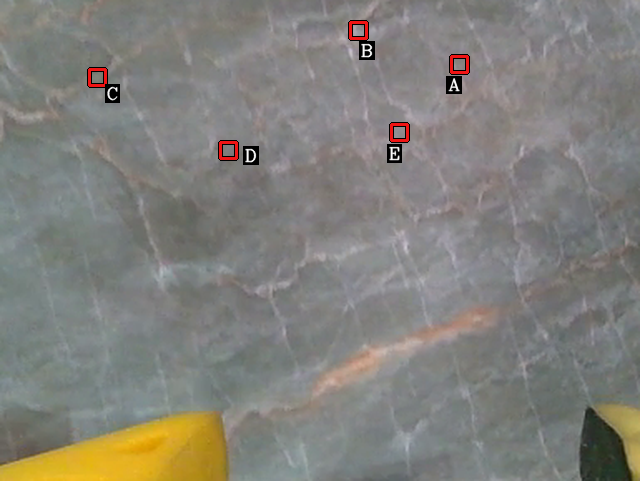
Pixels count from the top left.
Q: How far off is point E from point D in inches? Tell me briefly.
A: I'd say 1.8 inches.
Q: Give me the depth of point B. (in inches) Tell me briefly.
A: About 6.9 inches from the camera.
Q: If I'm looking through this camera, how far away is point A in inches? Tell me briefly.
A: Maybe 7.0 inches.
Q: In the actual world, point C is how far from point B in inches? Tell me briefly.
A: I get 2.7 inches.
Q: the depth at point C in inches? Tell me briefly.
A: Estimated at 6.5 inches.
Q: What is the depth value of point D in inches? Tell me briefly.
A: 6.7 inches or so.
